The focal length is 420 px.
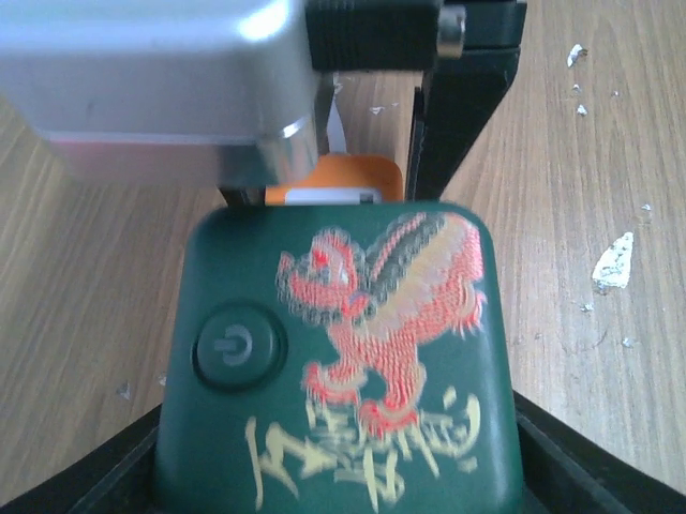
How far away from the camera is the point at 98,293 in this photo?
0.170 m

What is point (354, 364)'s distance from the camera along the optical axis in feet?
0.220

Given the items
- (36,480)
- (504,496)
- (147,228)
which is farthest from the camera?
(147,228)

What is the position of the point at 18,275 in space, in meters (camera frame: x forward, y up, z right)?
(0.175, -0.006, -0.135)

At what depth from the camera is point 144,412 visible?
0.153 metres

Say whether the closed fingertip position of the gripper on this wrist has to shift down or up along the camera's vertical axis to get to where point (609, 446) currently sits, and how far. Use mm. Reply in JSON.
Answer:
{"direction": "down", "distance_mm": 29}

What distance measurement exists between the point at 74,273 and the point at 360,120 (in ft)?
0.467

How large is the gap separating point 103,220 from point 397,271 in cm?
16.0

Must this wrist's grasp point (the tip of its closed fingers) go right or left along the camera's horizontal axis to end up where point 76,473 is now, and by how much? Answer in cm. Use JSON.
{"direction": "left", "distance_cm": 3.8}

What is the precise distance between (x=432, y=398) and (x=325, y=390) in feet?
0.055

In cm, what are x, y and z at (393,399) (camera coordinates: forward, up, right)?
(6.5, -2.2, 0.8)

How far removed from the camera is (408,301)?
70mm

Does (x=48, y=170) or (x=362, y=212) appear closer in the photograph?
(x=362, y=212)

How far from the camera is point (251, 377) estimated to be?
66mm

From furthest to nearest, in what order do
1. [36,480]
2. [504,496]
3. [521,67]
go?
[521,67] > [36,480] > [504,496]

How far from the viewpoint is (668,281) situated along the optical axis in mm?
164

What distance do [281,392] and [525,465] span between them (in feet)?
0.146

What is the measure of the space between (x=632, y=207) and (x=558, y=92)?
6.6cm

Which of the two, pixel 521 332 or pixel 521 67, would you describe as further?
pixel 521 67

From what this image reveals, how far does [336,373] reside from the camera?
0.067m

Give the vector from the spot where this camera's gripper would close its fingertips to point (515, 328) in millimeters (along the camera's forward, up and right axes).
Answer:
(64, 9, 65)

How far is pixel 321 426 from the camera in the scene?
0.064 metres

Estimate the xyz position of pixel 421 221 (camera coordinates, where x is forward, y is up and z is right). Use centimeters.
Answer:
(7.5, 0.7, 1.4)

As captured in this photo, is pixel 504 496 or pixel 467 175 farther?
pixel 467 175

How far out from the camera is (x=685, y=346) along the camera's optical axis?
0.155m

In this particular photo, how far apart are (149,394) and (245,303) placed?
0.359ft

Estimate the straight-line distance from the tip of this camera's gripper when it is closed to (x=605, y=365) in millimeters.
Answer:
112
